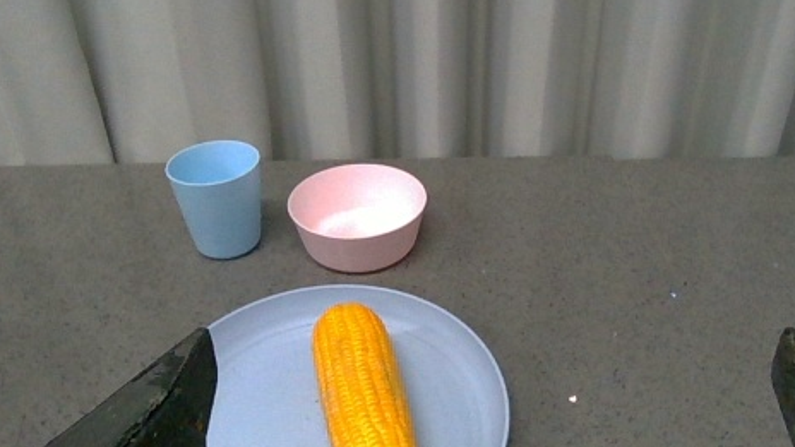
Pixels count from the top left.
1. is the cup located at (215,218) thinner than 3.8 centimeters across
No.
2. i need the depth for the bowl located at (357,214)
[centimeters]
The camera is 63.7 centimeters from the bowl located at (357,214).
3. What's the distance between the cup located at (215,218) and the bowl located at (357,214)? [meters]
Best guess: 0.134 meters.
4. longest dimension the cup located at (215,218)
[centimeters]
It's 10.4 centimeters long.
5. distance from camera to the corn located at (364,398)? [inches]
I'd say 15.3 inches.
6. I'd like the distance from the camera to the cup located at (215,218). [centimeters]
Maybe 56.0 centimeters.
